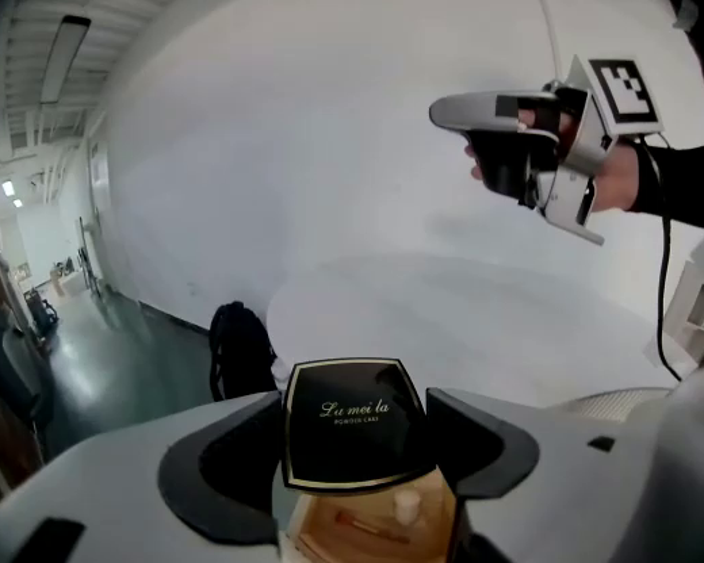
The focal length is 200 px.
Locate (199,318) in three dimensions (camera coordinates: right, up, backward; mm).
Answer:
(-1123, -263, -1296)

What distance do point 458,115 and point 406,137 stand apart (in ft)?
1.748

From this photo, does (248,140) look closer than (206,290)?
Yes

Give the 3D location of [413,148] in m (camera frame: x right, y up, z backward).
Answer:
(0.191, 0.423, -0.569)

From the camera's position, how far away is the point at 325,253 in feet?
2.626

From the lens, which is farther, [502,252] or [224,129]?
[224,129]

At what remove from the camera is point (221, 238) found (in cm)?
93.8

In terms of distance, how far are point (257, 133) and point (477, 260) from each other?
3.174ft

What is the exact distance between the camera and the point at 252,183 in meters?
0.777

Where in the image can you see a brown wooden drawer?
[367,542]

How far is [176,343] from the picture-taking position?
1.297 m

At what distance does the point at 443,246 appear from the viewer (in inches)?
25.94

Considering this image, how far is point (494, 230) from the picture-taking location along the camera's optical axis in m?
0.583

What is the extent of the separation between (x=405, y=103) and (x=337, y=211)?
429 millimetres

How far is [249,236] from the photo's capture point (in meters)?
0.877

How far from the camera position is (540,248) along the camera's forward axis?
54.7cm

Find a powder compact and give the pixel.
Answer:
[349, 424]

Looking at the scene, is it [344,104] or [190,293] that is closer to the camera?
[344,104]

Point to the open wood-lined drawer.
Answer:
(341, 554)

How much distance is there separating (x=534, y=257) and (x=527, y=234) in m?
0.089
